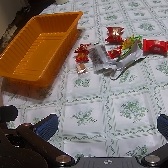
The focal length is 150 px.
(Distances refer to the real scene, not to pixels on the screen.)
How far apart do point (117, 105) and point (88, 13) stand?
408 mm

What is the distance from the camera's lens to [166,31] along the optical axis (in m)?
0.380

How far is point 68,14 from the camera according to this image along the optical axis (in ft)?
1.475

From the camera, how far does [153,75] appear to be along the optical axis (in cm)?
30.9

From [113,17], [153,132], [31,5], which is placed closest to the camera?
[153,132]

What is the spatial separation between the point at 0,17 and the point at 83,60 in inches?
98.69

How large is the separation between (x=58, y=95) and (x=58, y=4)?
543 mm

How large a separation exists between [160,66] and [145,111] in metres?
0.124

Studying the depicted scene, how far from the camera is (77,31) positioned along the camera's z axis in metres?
0.484

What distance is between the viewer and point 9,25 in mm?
2357

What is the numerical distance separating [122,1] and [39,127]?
2.012 ft

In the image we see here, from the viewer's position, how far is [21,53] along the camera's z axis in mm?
474

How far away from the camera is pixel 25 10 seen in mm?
2689

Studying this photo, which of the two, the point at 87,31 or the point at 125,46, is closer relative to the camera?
the point at 125,46

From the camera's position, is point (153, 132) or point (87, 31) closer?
point (153, 132)

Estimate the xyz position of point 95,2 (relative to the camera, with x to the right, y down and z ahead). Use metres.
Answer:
(0.042, -0.359, 0.596)

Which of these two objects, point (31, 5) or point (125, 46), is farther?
point (31, 5)

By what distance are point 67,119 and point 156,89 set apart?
19.2 centimetres

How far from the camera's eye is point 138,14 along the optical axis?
46.5 centimetres

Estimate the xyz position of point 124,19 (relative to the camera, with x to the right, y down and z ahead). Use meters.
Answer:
(0.130, -0.218, 0.462)

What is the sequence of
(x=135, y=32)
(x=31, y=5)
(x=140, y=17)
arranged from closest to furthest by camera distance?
(x=135, y=32), (x=140, y=17), (x=31, y=5)

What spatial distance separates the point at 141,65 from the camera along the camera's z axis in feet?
1.097

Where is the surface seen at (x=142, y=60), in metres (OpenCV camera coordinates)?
(0.140, -0.057, 0.342)
